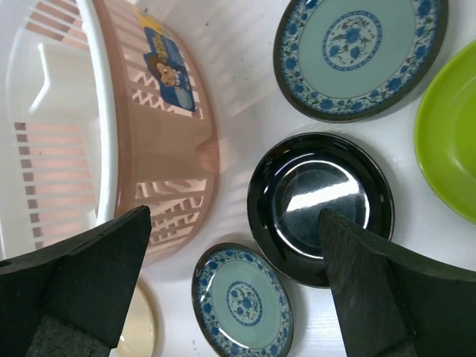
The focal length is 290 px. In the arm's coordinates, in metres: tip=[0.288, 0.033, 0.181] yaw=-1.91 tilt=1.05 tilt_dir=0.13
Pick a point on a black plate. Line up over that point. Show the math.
Black plate: pixel (314, 171)
Where the gripper would land: (344, 198)
Gap right in the image ≈ -0.030 m
Gap up in the image ≈ 0.025 m
Image right, in the arm's axes = (cos(yaw), sin(yaw)) = (cos(-1.91), sin(-1.91)) = (-0.333, -0.943)
Image up, in the arm's axes = (-sin(yaw), cos(yaw)) = (0.943, -0.333)
Move = gap right × image right + gap up × image up = -0.030 × (-0.333, -0.943) + 0.025 × (0.943, -0.333) = (0.034, 0.020) m
Target = tip + move = (0.288, 0.033) + (0.034, 0.020) = (0.322, 0.053) m
Distance to move = √(0.034² + 0.020²) = 0.039 m
Lined up before moving (within 0.02 m)? 0.039 ≥ 0.02, so no
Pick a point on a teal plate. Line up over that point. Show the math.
Teal plate: pixel (242, 306)
Where the gripper would land: (344, 198)
Gap right in the image ≈ -0.128 m
Gap up in the image ≈ -0.139 m
Image right, in the arm's axes = (cos(yaw), sin(yaw)) = (cos(-1.91), sin(-1.91)) = (-0.333, -0.943)
Image up, in the arm's axes = (-sin(yaw), cos(yaw)) = (0.943, -0.333)
Move = gap right × image right + gap up × image up = -0.128 × (-0.333, -0.943) + (-0.139) × (0.943, -0.333) = (-0.088, 0.167) m
Target = tip + move = (0.288, 0.033) + (-0.088, 0.167) = (0.200, 0.200) m
Distance to move = √((-0.088)² + 0.167²) = 0.189 m
Lined up before moving (within 0.02 m)? 0.189 ≥ 0.02, so no
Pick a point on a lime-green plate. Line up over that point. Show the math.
Lime-green plate: pixel (445, 123)
Where the gripper would land: (344, 198)
Gap right in the image ≈ 0.079 m
Gap up in the image ≈ 0.062 m
Image right, in the arm's axes = (cos(yaw), sin(yaw)) = (cos(-1.91), sin(-1.91)) = (-0.333, -0.943)
Image up, in the arm's axes = (-sin(yaw), cos(yaw)) = (0.943, -0.333)
Move = gap right × image right + gap up × image up = 0.079 × (-0.333, -0.943) + 0.062 × (0.943, -0.333) = (0.032, -0.095) m
Target = tip + move = (0.288, 0.033) + (0.032, -0.095) = (0.320, -0.062) m
Distance to move = √(0.032² + (-0.095)²) = 0.100 m
Lined up before moving (within 0.02 m)? 0.100 ≥ 0.02, so no
